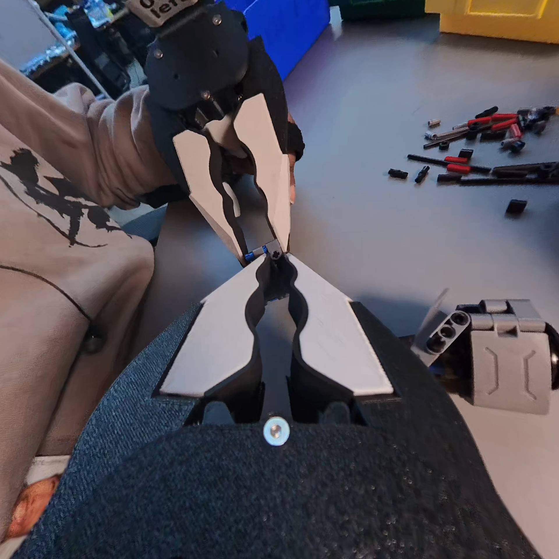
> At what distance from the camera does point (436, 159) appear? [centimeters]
approximately 20.1 centimeters
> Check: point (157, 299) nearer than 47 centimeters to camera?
yes
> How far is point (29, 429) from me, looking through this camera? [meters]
approximately 0.139 meters
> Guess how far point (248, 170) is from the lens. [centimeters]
approximately 21.7 centimeters
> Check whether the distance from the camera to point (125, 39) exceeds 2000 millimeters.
yes
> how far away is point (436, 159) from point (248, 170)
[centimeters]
approximately 16.4 centimeters
